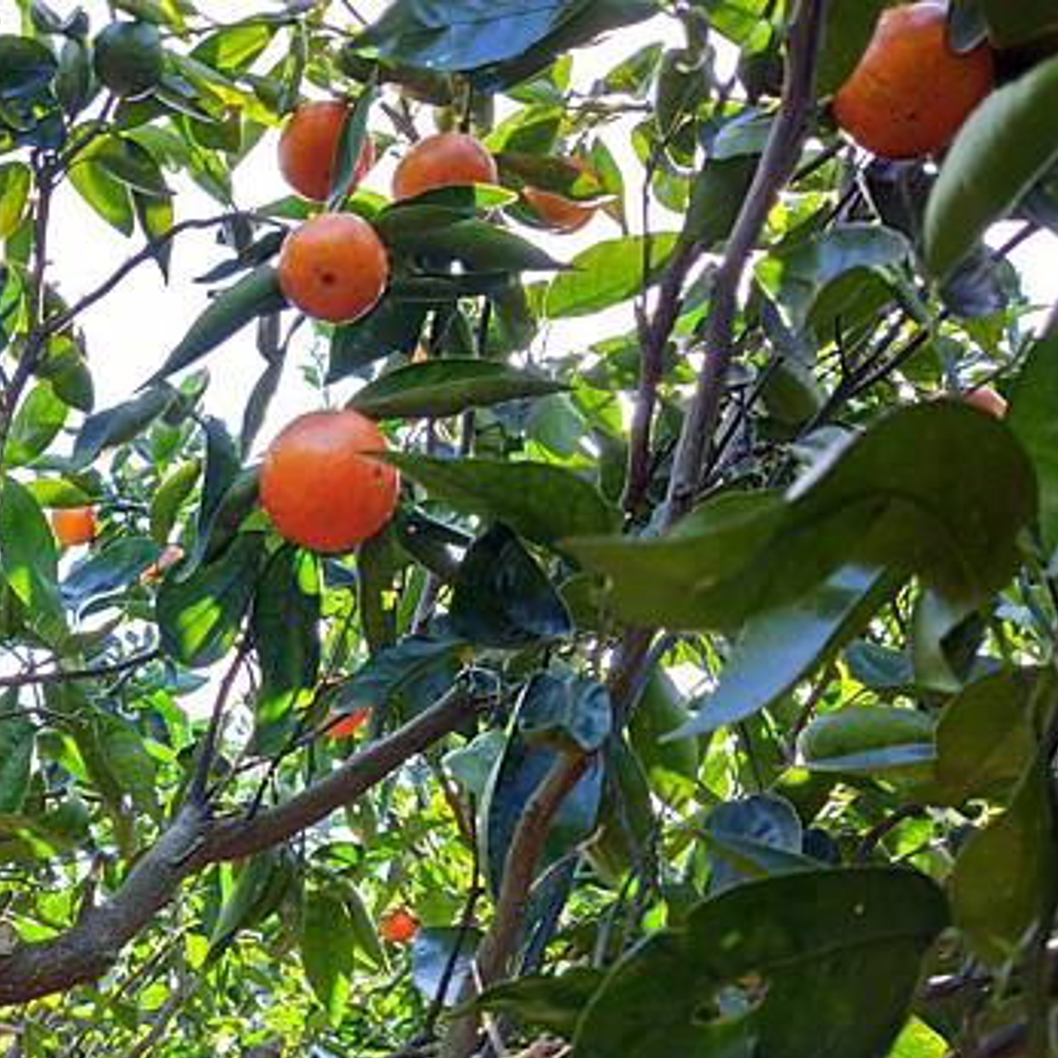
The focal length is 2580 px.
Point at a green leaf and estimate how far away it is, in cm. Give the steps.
Pixel: (836, 522)
Endpoints: (611, 589), (1032, 474)
Apparent span = √((1032 - 611)² + (589 - 474)²) = 436 px
True span ≈ 9.9 cm
Depth = focal length × true span / apparent span = 2580 × 9.9 / 436 = 58.6 cm
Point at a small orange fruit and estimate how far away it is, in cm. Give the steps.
Pixel: (327, 480)
Endpoints: (318, 550), (336, 410)
Apparent span = √((336 - 318)² + (550 - 410)²) = 141 px
True span ≈ 5.4 cm
Depth = focal length × true span / apparent span = 2580 × 5.4 / 141 = 98.8 cm
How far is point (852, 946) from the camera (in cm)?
67.3
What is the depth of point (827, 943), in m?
0.670
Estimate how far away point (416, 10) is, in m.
0.943
